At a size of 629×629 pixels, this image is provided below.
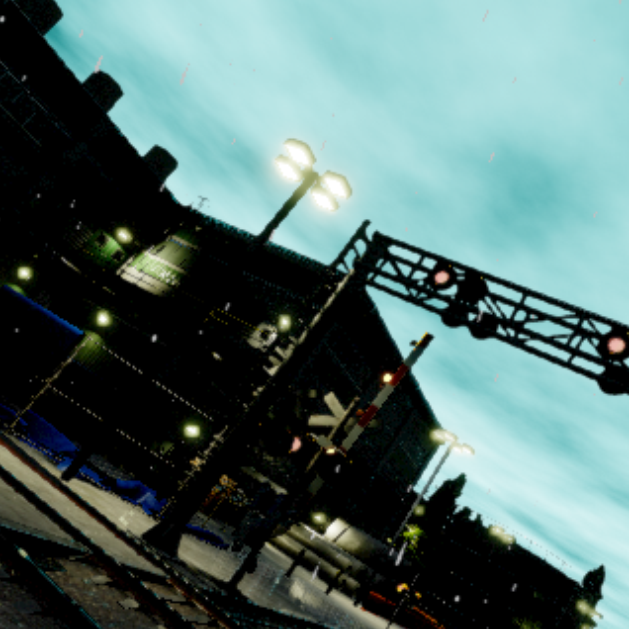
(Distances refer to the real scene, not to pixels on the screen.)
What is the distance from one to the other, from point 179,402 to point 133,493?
10.7m

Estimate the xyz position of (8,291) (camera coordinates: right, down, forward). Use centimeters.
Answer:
(-873, -56, 2086)

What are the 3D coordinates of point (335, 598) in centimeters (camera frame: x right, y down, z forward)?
(112, 1305, 2856)

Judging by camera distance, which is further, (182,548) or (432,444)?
(432,444)

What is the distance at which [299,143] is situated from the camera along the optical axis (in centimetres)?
1706

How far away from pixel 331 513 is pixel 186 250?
68.1ft

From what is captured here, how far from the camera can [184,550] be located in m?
16.1

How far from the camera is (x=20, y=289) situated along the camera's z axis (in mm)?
34859

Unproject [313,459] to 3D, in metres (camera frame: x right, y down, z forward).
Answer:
(0.09, 3.51, 15.17)

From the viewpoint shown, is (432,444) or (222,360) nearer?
(222,360)

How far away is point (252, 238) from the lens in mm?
40763

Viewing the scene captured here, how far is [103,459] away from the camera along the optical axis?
88.3ft

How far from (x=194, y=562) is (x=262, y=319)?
24.1m

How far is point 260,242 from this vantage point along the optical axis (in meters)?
17.3

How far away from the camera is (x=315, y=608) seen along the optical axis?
20.7 metres

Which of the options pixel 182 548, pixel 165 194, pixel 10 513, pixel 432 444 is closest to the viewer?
pixel 10 513

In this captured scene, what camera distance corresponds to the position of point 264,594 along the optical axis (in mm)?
16991

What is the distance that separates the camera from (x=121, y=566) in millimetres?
10159

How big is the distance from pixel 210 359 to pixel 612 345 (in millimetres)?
27387

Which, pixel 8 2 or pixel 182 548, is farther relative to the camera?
pixel 8 2

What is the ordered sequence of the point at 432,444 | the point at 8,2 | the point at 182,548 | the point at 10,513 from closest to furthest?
1. the point at 10,513
2. the point at 182,548
3. the point at 8,2
4. the point at 432,444

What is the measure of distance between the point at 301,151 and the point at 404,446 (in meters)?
38.0

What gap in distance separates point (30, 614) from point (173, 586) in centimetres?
545
